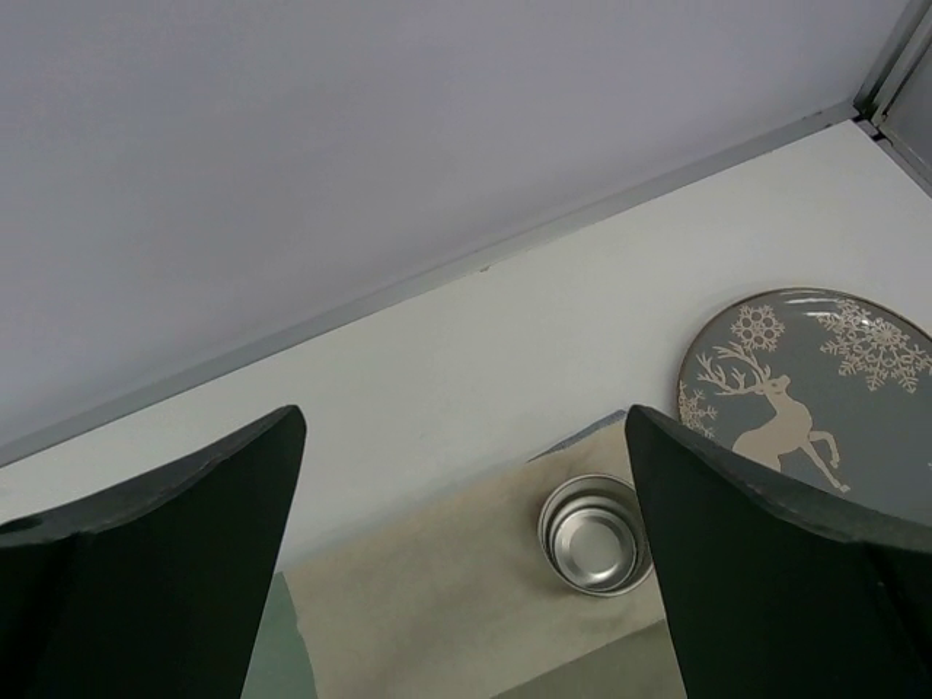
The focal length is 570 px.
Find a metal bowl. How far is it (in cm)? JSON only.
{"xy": [590, 524], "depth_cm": 42.8}
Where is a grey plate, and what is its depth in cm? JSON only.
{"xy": [804, 379], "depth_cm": 46.1}
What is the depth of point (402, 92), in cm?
40.9
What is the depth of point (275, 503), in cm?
13.0
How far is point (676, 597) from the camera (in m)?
0.12
